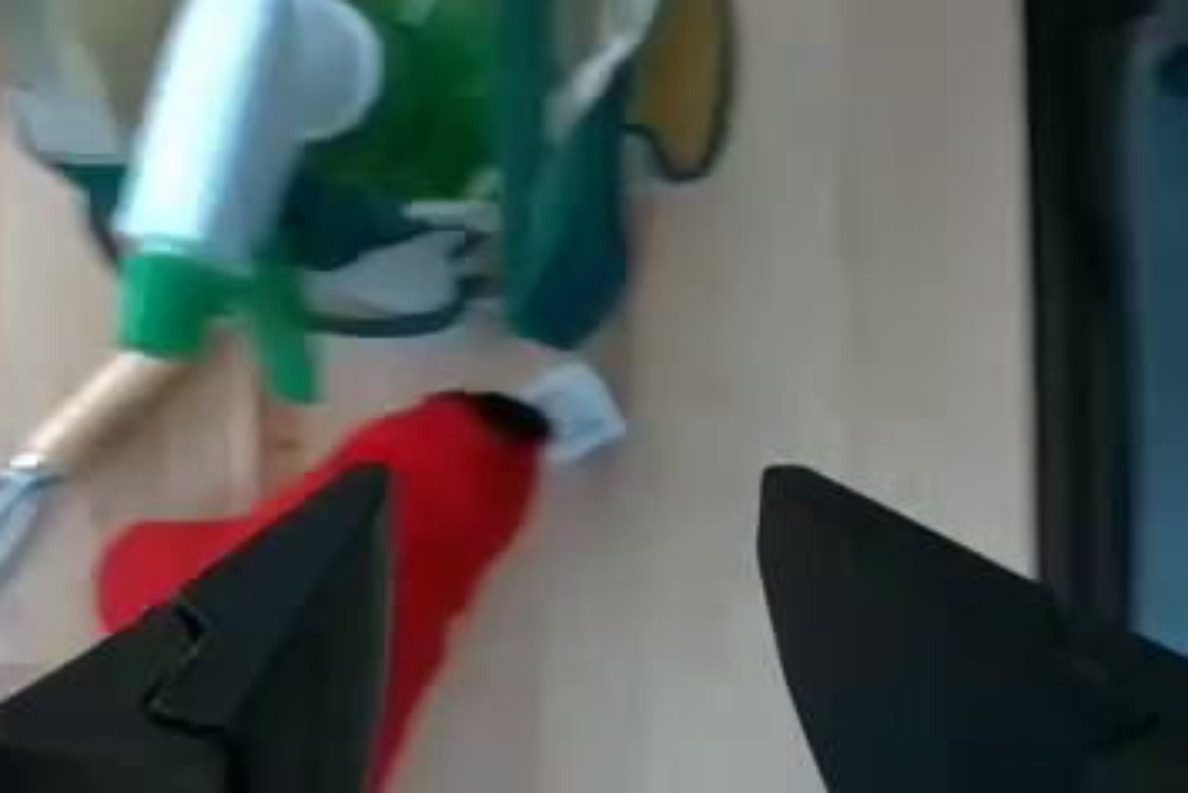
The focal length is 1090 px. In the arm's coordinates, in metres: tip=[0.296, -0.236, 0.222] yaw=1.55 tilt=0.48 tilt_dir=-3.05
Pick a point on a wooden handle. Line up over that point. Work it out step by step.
Wooden handle: at (51, 453)
Where the gripper would land: (554, 493)
Offset right in the image ≈ -0.157 m
Offset up in the image ≈ 0.013 m
Image right, in the arm's axes = (cos(yaw), sin(yaw)) = (cos(1.55), sin(1.55)) = (0.021, 1.000)
Image up, in the arm's axes = (-sin(yaw), cos(yaw)) = (-1.000, 0.021)
Move = offset right × image right + offset up × image up = -0.157 × (0.021, 1.000) + 0.013 × (-1.000, 0.021) = (-0.016, -0.157) m
Target = tip + move = (0.296, -0.236) + (-0.016, -0.157) = (0.280, -0.393) m
Length of the move = √((-0.016)² + (-0.157)²) = 0.158 m
Lined up before the move (within 0.02 m)? 0.158 ≥ 0.02, so no
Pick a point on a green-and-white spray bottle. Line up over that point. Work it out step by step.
Green-and-white spray bottle: at (269, 75)
Where the gripper would land: (554, 493)
Offset right in the image ≈ -0.046 m
Offset up in the image ≈ 0.070 m
Image right, in the arm's axes = (cos(yaw), sin(yaw)) = (cos(1.55), sin(1.55)) = (0.021, 1.000)
Image up, in the arm's axes = (-sin(yaw), cos(yaw)) = (-1.000, 0.021)
Move = offset right × image right + offset up × image up = -0.046 × (0.021, 1.000) + 0.070 × (-1.000, 0.021) = (-0.071, -0.045) m
Target = tip + move = (0.296, -0.236) + (-0.071, -0.045) = (0.225, -0.281) m
Length of the move = √((-0.071)² + (-0.045)²) = 0.084 m
Lined up before the move (within 0.02 m)? 0.084 ≥ 0.02, so no
